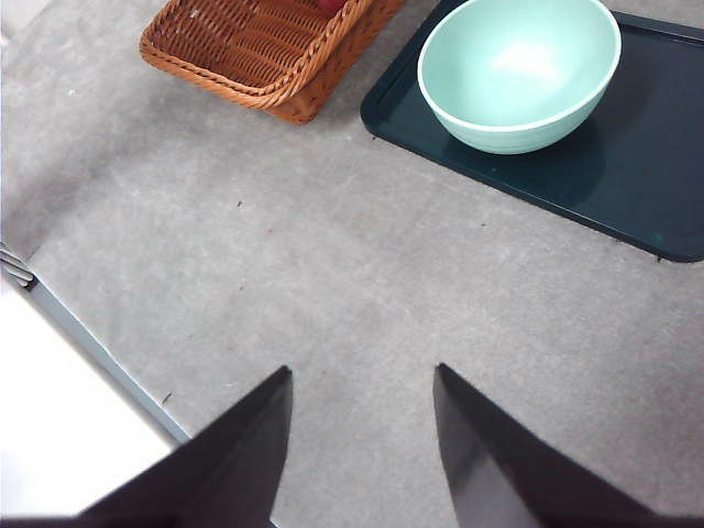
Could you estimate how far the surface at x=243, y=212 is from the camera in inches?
~16 inches
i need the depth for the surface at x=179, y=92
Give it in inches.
~19 inches
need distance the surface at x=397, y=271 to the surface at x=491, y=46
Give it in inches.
~7 inches
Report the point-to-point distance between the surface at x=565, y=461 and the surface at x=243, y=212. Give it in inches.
~14 inches
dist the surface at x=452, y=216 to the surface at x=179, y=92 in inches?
~12 inches
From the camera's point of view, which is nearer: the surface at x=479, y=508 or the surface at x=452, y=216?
the surface at x=479, y=508
